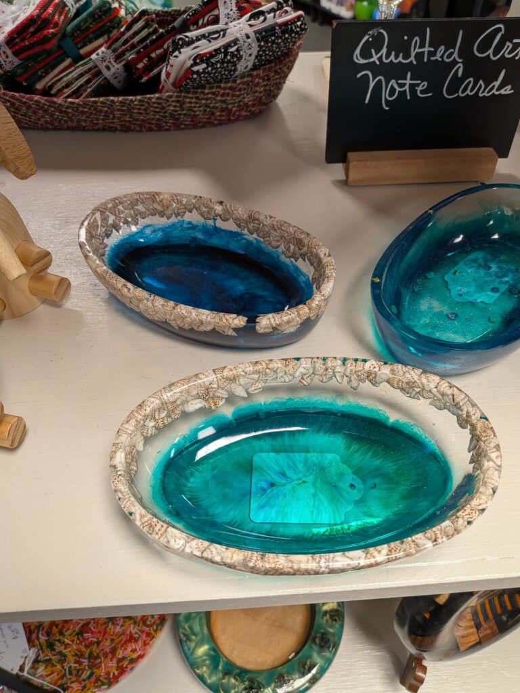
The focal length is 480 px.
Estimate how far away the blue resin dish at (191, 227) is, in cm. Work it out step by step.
Endpoints: (78, 234), (330, 300)
Real size ≈ 24.5 cm
Size in pixels = √((330 − 78)² + (300 − 234)²) = 260 px
Depth = focal length × real size / size in pixels = 480 × 24.5 / 260 = 45.2 cm
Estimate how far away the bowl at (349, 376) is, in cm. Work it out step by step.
Endpoints: (109, 464), (502, 464)
Real size ≈ 26.9 cm
Size in pixels = 502 − 109 = 393 px
Depth = focal length × real size / size in pixels = 480 × 26.9 / 393 = 32.9 cm
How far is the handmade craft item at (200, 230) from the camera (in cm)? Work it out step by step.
Endpoints: (78, 228), (329, 302)
Real size ≈ 24.6 cm
Size in pixels = √((329 − 78)² + (302 − 228)²) = 262 px
Depth = focal length × real size / size in pixels = 480 × 24.6 / 262 = 45.1 cm
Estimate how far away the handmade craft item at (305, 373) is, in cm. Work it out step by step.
Endpoints: (109, 464), (502, 464)
Real size ≈ 26.9 cm
Size in pixels = 502 − 109 = 393 px
Depth = focal length × real size / size in pixels = 480 × 26.9 / 393 = 32.9 cm
